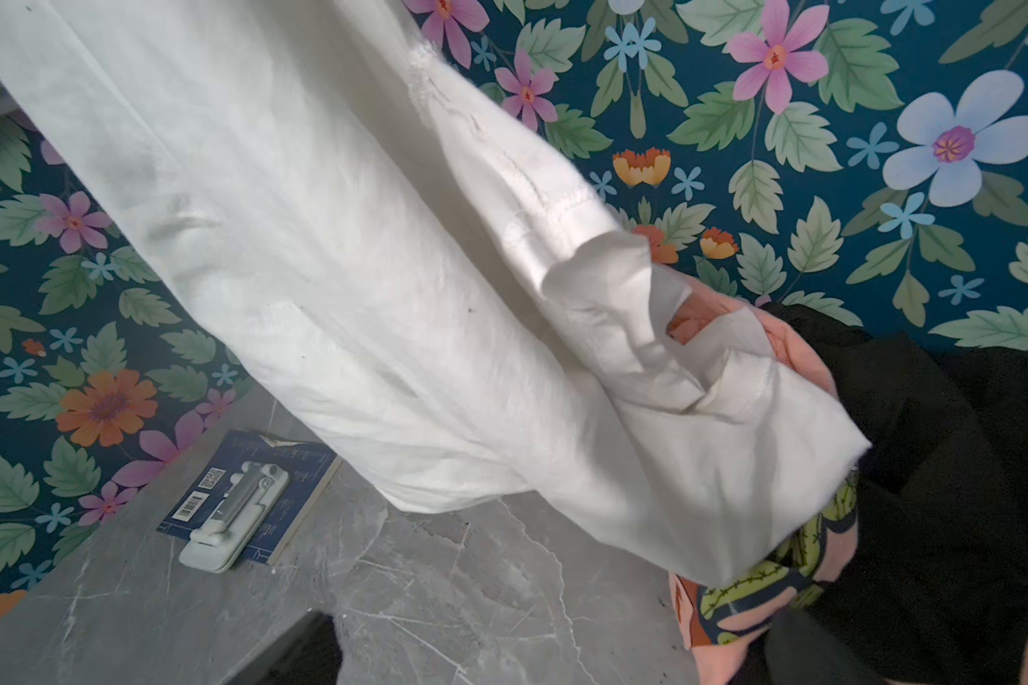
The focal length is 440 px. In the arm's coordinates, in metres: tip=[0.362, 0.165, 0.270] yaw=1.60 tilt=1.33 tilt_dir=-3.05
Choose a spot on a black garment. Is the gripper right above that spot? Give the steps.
Black garment: at (1004, 481)
Where the gripper would land: below the picture
Error right in the picture ≈ 0.244 m
Error up in the picture ≈ 0.124 m
Picture right, in the arm's axes = (cos(yaw), sin(yaw)) = (cos(1.60), sin(1.60)) = (-0.029, 1.000)
Picture up, in the arm's axes = (-sin(yaw), cos(yaw)) = (-1.000, -0.029)
Move = error right × picture right + error up × picture up = 0.244 × (-0.029, 1.000) + 0.124 × (-1.000, -0.029) = (-0.131, 0.240) m
New position = tip + move = (0.362, 0.165) + (-0.131, 0.240) = (0.231, 0.405) m
Length of the move = √((-0.131)² + 0.240²) = 0.273 m
Lined up (within 0.02 m)? 0.273 ≥ 0.02, so no
